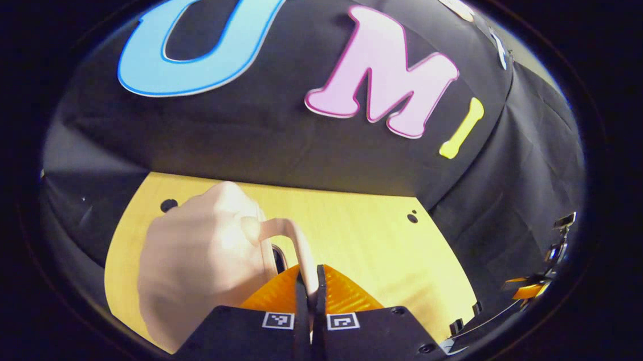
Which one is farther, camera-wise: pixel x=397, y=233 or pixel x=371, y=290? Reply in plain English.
Pixel x=397, y=233.
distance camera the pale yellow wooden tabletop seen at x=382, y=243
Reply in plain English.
Its depth is about 0.52 m.
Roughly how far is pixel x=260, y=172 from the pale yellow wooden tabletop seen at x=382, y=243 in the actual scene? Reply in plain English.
Roughly 0.43 m.
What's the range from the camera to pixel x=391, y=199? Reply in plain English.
Pixel x=391, y=199 sits about 0.72 m away.
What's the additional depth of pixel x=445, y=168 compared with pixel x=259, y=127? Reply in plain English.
Roughly 0.27 m.
